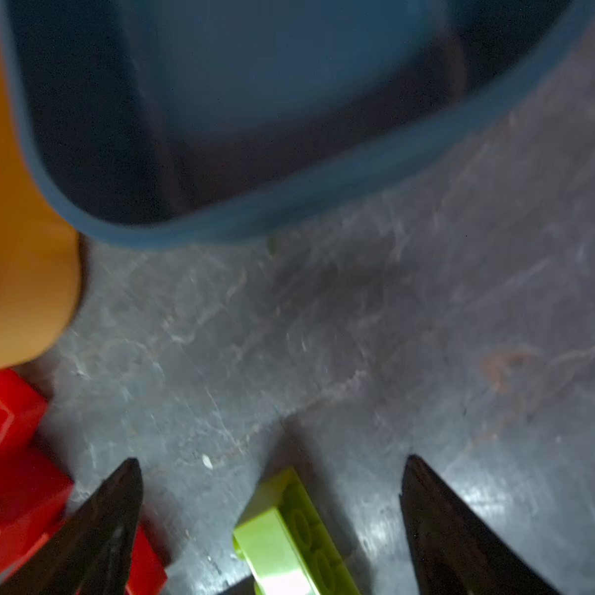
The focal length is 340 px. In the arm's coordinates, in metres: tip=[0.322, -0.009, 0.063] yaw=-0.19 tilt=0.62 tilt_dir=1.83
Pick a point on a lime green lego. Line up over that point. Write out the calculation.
Lime green lego: pixel (281, 538)
Spot straight below the gripper: (300, 423)
Gap right in the image ~ -0.001 m
Gap up in the image ~ -0.027 m
Image right, in the arm's axes = (cos(yaw), sin(yaw)) = (cos(-0.19), sin(-0.19)) = (0.982, -0.189)
Image up, in the arm's axes = (-sin(yaw), cos(yaw)) = (0.189, 0.982)
Move = gap right * image right + gap up * image up = -0.001 * (0.982, -0.189) + (-0.027) * (0.189, 0.982) = (-0.006, -0.026) m
Target = tip + move = (0.322, -0.009) + (-0.006, -0.026) = (0.316, -0.035) m
Distance to move = sqrt((-0.006)**2 + (-0.026)**2) = 0.027 m
Lined up to begin with (within 0.02 m)? 0.027 >= 0.02, so no
